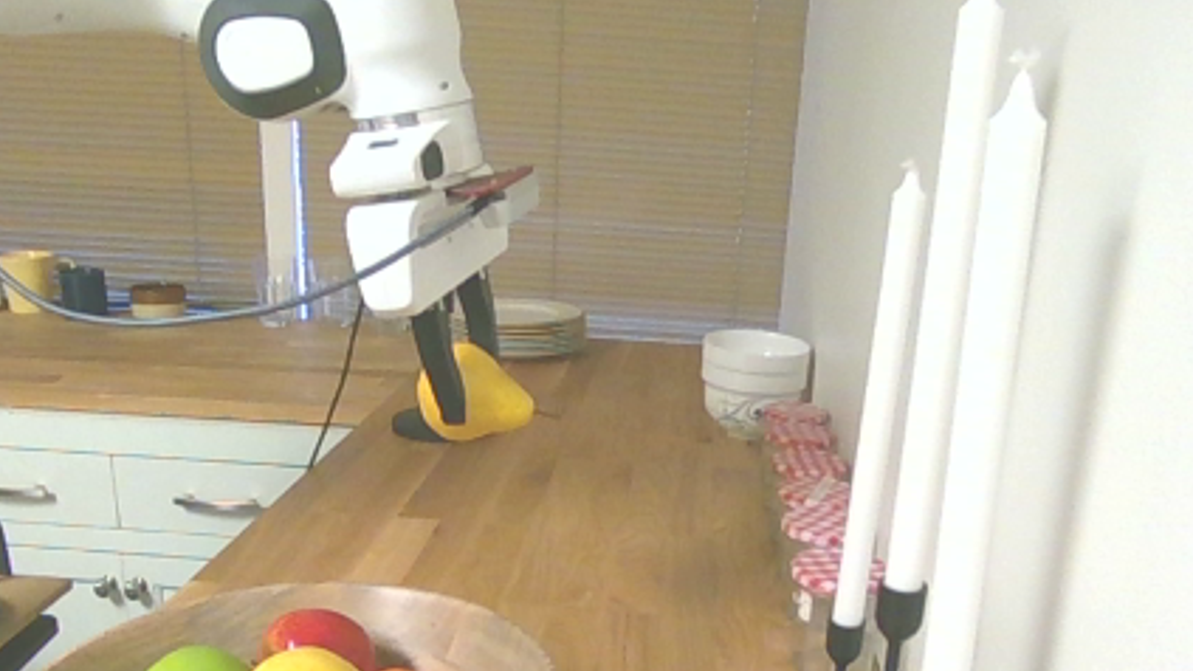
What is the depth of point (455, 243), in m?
0.788
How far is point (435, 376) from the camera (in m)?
0.801
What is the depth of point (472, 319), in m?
0.855
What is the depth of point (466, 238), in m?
0.807
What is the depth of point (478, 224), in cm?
82.8
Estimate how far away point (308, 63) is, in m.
0.717
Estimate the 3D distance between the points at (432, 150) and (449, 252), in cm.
7.9
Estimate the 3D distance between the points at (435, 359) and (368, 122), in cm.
16.6
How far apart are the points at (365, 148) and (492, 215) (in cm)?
14.5
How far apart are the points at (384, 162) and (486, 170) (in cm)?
15.4
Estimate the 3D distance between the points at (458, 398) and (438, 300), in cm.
7.5
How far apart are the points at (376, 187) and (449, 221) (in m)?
0.087
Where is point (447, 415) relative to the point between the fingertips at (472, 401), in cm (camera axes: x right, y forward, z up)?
-1.5, -3.2, -1.2
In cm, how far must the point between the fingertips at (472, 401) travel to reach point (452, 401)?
4.2
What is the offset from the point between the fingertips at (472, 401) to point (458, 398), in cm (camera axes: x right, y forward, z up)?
-0.5, -4.3, -0.1
